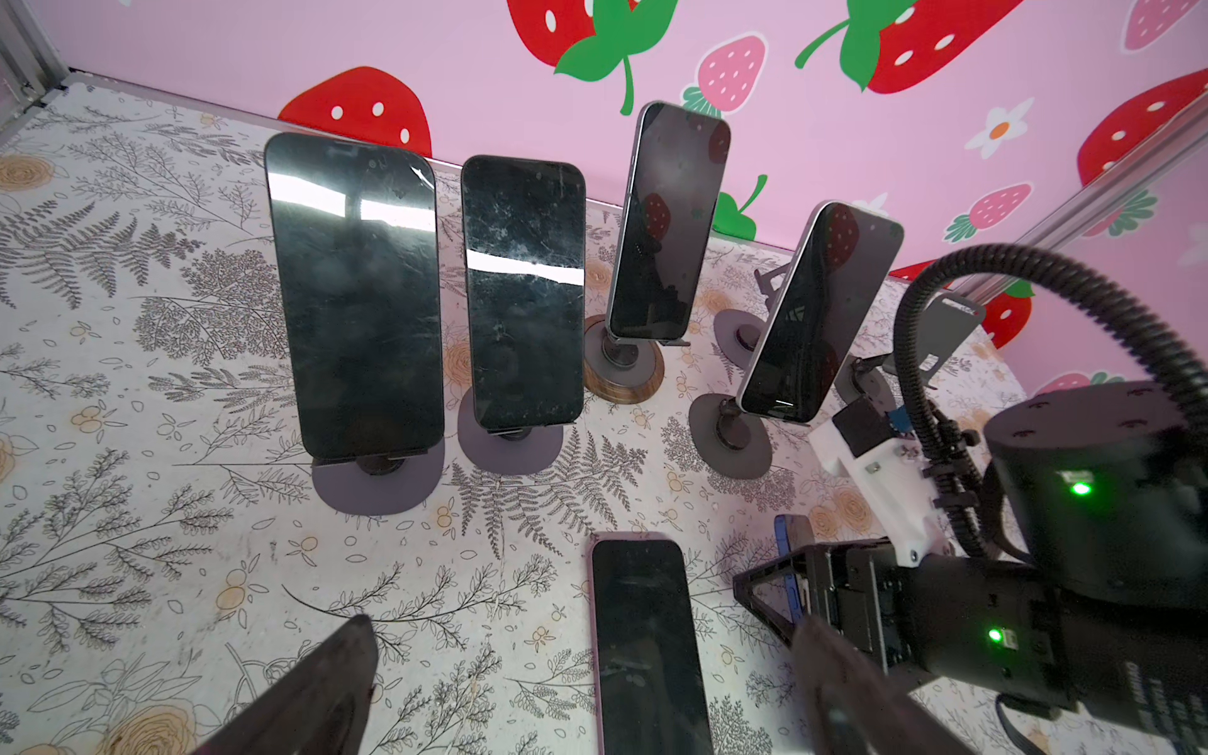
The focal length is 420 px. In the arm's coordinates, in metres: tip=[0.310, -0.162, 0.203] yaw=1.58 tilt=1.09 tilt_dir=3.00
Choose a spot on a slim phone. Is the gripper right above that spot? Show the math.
Slim phone: at (849, 245)
Where the gripper would land: (491, 683)
Error right in the picture: about 0.195 m
Error up in the picture: about 0.227 m
Picture right, in the arm's axes = (cos(yaw), sin(yaw)) = (cos(1.58), sin(1.58)) = (-0.009, 1.000)
Picture up, in the arm's axes = (-sin(yaw), cos(yaw)) = (-1.000, -0.009)
Move = error right * picture right + error up * picture up = 0.195 * (-0.009, 1.000) + 0.227 * (-1.000, -0.009) = (-0.229, 0.193) m
Goal = tip + move = (0.310, -0.162) + (-0.229, 0.193) = (0.081, 0.031) m
Length of the move = sqrt((-0.229)^2 + 0.193^2) = 0.299 m
Lined up (within 0.02 m)? 0.299 >= 0.02, so no
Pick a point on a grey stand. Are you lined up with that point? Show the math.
Grey stand: at (732, 441)
Where the gripper would land: (491, 683)
Error right in the picture: about 0.193 m
Error up in the picture: about 0.171 m
Picture right, in the arm's axes = (cos(yaw), sin(yaw)) = (cos(1.58), sin(1.58)) = (-0.009, 1.000)
Picture up, in the arm's axes = (-sin(yaw), cos(yaw)) = (-1.000, -0.009)
Move = error right * picture right + error up * picture up = 0.193 * (-0.009, 1.000) + 0.171 * (-1.000, -0.009) = (-0.173, 0.191) m
Goal = tip + move = (0.310, -0.162) + (-0.173, 0.191) = (0.137, 0.029) m
Length of the move = sqrt((-0.173)^2 + 0.191^2) = 0.258 m
Lined up (within 0.02 m)? 0.258 >= 0.02, so no
